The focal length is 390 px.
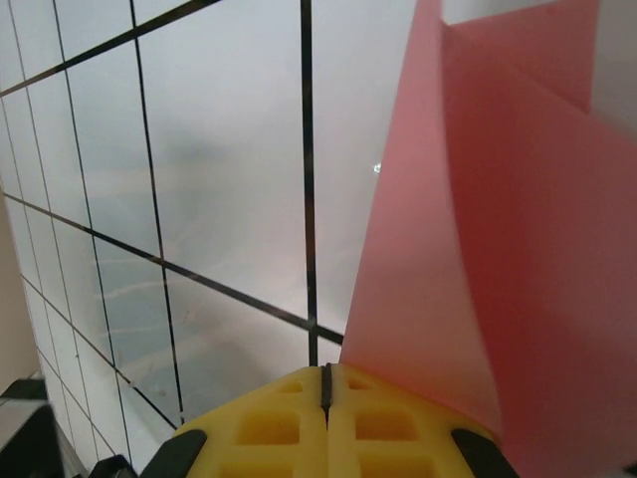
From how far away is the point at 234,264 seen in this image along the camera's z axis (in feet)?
0.47

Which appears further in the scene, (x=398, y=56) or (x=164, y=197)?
(x=164, y=197)

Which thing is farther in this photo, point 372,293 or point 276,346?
point 276,346

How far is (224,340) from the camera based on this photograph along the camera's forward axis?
0.16 m

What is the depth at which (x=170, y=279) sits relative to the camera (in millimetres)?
185

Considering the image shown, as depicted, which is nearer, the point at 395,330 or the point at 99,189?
the point at 395,330

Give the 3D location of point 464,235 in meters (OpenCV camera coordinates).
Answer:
(0.029, -0.002, 0.077)

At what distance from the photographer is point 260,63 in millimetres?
114

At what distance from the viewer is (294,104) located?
4.23 inches

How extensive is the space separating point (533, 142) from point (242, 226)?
95mm

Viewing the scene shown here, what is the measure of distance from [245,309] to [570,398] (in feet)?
0.34

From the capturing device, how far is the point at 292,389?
0.08 metres

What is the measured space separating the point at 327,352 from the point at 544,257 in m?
0.07

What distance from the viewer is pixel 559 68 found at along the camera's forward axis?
0.06 m

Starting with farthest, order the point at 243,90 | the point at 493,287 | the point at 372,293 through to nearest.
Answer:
the point at 243,90 → the point at 372,293 → the point at 493,287

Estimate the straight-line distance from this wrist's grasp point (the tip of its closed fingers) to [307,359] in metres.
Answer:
0.03

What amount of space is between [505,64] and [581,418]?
0.06 meters

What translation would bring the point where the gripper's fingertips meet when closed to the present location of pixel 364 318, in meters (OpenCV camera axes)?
(0.010, -0.016, 0.006)

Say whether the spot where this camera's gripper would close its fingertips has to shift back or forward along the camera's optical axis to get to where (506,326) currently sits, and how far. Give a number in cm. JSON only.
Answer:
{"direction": "back", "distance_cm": 1.8}

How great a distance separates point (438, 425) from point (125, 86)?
0.611 ft

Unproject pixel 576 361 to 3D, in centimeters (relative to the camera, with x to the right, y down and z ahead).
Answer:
(4.5, 2.1, 6.8)

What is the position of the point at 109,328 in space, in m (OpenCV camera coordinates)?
(-0.144, 0.059, 0.269)

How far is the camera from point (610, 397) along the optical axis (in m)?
0.07

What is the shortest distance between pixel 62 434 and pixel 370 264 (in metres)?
0.60

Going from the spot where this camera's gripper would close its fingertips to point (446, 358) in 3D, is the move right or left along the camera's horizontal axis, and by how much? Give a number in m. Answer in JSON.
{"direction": "right", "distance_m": 0.025}

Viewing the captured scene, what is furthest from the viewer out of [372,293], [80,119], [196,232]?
[80,119]

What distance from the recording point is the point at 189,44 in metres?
0.14
